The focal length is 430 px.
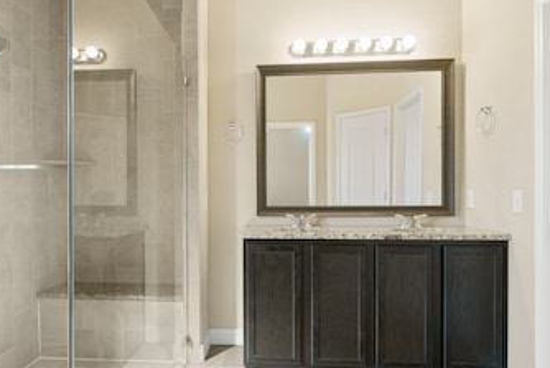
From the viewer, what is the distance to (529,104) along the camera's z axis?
2338mm

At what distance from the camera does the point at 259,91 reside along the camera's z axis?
3171mm

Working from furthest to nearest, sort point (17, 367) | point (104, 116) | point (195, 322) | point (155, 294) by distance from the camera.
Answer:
point (195, 322) > point (155, 294) > point (104, 116) > point (17, 367)

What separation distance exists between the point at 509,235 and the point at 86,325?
2.27 metres

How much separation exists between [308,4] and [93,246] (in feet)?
8.22

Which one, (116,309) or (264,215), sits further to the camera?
(264,215)

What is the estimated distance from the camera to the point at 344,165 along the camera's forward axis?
3188 mm

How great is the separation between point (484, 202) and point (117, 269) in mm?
2297

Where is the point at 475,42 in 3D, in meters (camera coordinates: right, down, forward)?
(1.31, -0.94, 3.03)

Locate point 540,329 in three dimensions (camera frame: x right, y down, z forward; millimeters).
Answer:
(1274, 707, 2214)

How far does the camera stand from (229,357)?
2.90m

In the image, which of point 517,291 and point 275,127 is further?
point 275,127

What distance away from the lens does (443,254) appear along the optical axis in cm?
263

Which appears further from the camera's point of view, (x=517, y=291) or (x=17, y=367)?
(x=517, y=291)

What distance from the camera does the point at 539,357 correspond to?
7.29 ft

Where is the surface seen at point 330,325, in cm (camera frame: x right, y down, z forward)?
(32, 85, 262)

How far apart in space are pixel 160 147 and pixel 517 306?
2117 mm

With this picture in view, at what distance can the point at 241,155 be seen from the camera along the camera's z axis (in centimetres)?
321

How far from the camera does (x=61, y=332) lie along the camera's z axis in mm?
1293

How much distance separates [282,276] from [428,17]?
213 centimetres

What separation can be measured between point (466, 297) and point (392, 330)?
46cm

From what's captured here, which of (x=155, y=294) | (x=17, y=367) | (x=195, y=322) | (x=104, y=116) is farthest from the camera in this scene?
(x=195, y=322)

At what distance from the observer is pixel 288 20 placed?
3.25 metres
